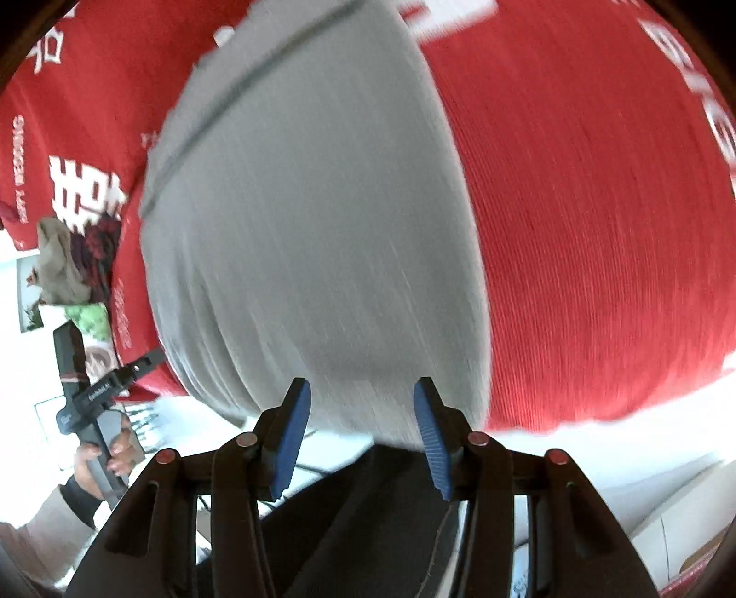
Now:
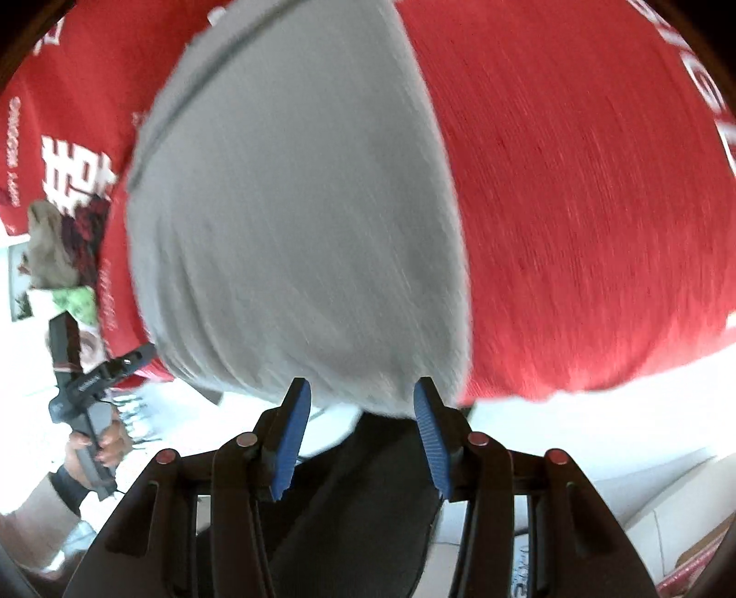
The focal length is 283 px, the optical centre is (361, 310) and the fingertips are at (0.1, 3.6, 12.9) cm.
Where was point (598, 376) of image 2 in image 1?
[603, 411]
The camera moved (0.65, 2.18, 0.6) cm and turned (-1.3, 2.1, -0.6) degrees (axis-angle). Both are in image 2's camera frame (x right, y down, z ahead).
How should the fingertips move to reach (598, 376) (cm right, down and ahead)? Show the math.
Match in image 1: (603, 411)
Lens distortion: too large to triangulate
Depth: about 11.0 cm
Right of the camera: about 13.0 cm
Down from the camera: about 3.6 cm
Offset = (right, down, depth) - fingertips = (13.0, 3.6, 11.0) - (0.1, 3.6, 12.9) = (12.9, 0.0, -1.9) cm
Between the fingers? no
